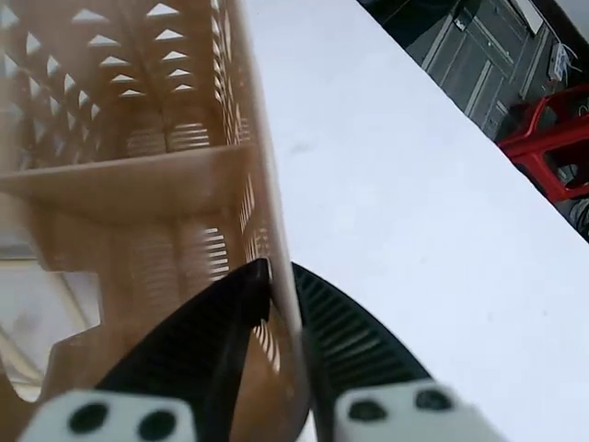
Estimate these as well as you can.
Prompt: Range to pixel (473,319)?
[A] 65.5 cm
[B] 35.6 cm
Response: [B]

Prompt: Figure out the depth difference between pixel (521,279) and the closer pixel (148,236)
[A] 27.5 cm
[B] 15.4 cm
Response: [B]

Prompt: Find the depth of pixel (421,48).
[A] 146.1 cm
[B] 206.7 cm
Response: [A]

